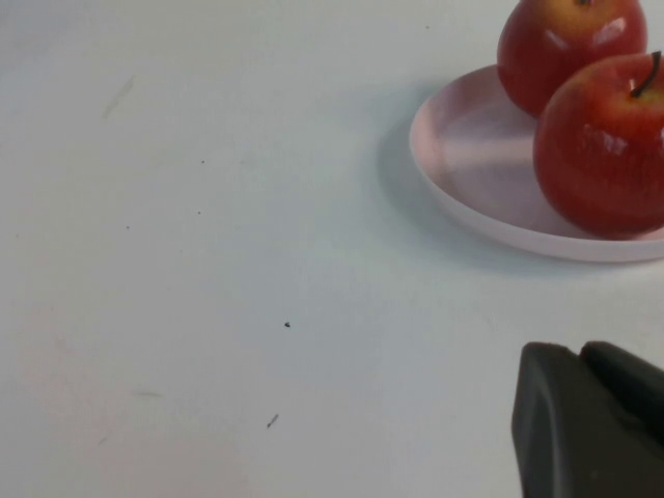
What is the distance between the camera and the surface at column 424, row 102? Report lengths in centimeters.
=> 38.8 centimeters.
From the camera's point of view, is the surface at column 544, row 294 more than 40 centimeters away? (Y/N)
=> N.
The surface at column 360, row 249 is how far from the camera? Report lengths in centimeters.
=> 32.0 centimeters.
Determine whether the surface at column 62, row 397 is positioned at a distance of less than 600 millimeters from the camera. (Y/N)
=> Y.
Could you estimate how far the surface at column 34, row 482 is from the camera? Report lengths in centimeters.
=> 23.7 centimeters.
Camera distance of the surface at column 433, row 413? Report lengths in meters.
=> 0.247 meters.
